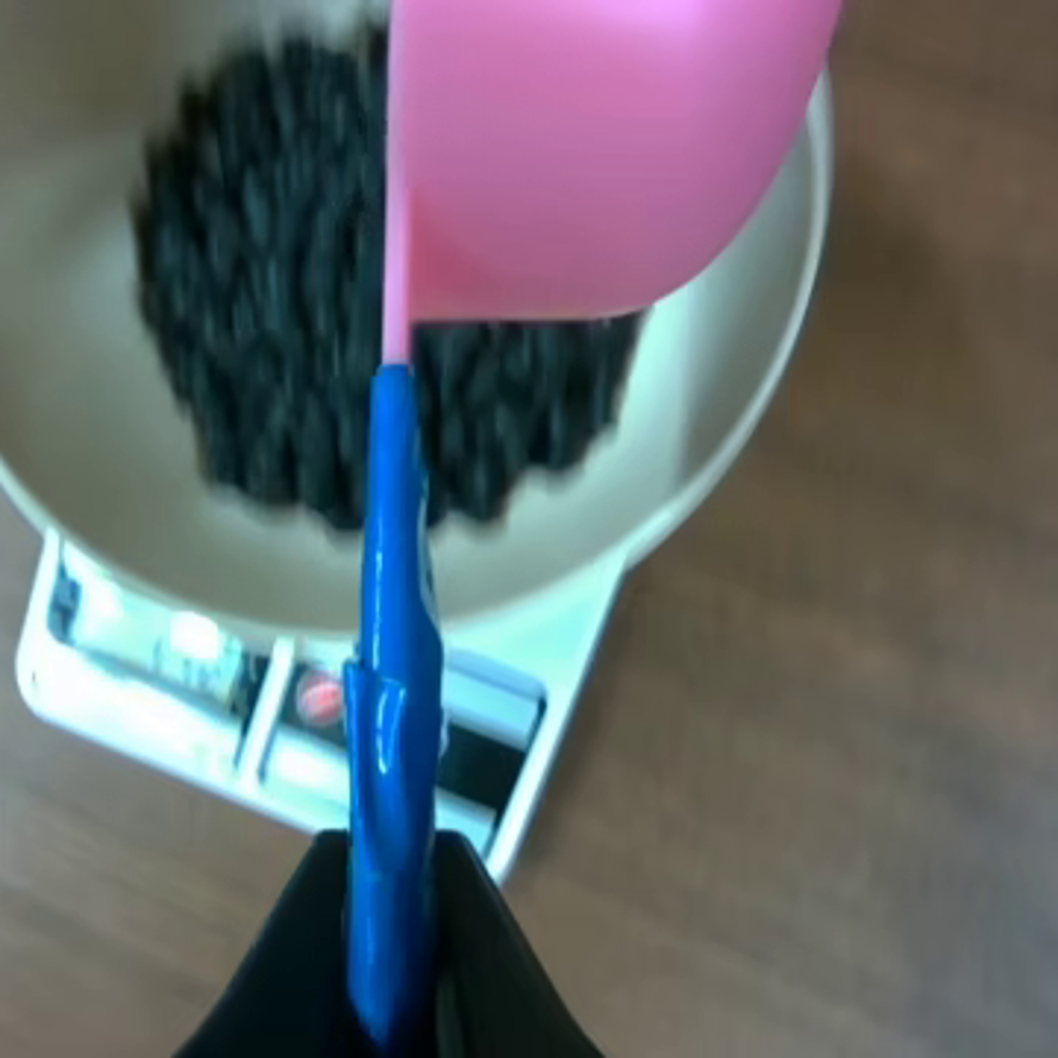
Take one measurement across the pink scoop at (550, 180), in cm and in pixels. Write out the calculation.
Real size ≈ 4.3 cm
Opposite edges: (389, 180), (771, 180)
Size in the image = 771 − 389 = 382 px
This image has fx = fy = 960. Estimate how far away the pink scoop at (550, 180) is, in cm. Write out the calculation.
Distance = focal length × real size / size in the image = 960 × 4.3 / 382 = 10.8 cm
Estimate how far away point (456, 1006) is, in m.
0.062
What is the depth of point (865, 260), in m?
0.253
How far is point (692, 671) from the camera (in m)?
0.264
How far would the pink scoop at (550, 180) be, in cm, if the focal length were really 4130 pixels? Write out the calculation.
Distance = focal length × real size / size in the image = 4130 × 4.3 / 382 = 46.5 cm
